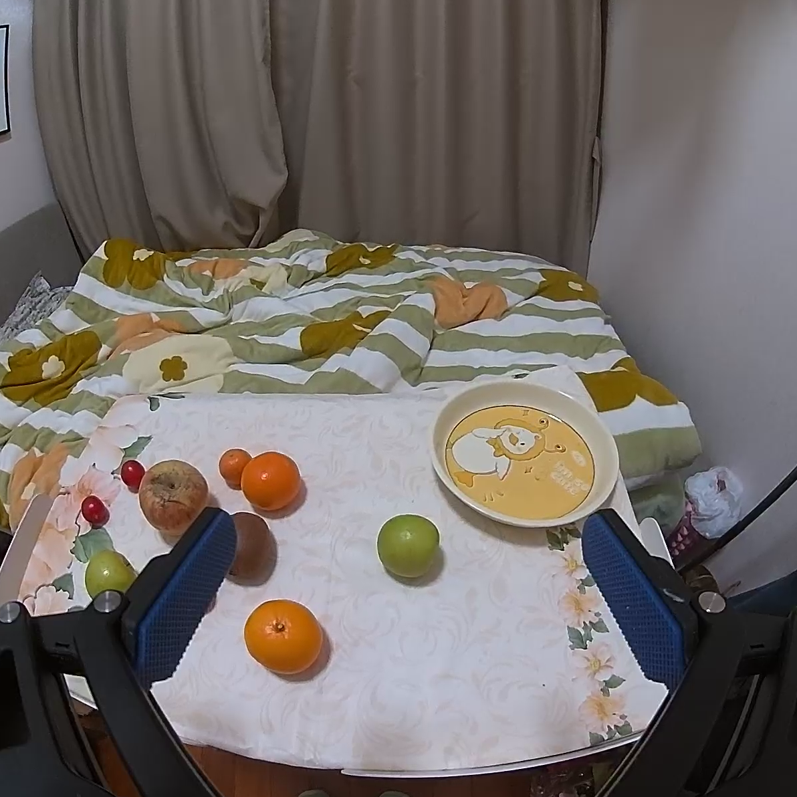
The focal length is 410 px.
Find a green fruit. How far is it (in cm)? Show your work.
Position in the image: (407, 542)
Edges: (378, 534), (435, 555)
Apparent span = √((435 − 378)² + (555 − 534)²) = 61 px
Physical span ≈ 4.8 cm
Depth = focal length × physical span ÷ apparent span = 410 × 4.8 ÷ 61 = 32.3 cm
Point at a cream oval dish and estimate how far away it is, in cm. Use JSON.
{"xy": [526, 454], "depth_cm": 42.1}
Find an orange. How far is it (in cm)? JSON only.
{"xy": [285, 638], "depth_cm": 23.8}
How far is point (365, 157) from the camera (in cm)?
127.3
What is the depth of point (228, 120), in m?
1.026
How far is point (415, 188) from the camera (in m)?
1.347
